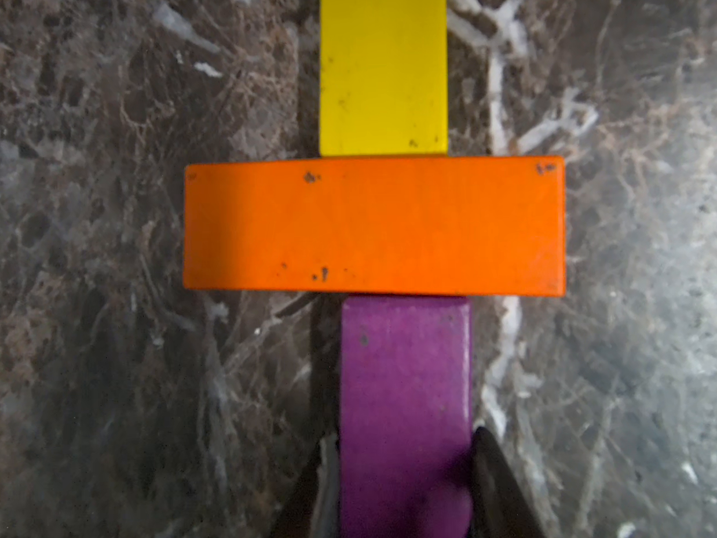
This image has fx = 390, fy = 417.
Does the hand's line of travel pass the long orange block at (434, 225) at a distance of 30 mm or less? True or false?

false

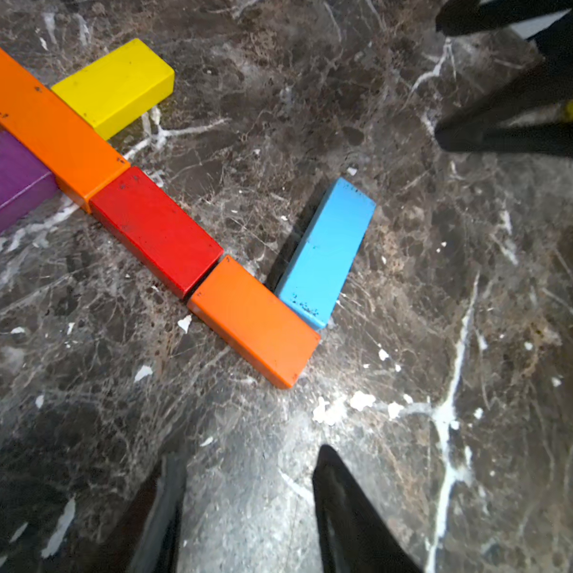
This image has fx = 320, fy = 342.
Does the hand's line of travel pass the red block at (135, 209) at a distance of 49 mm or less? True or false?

false

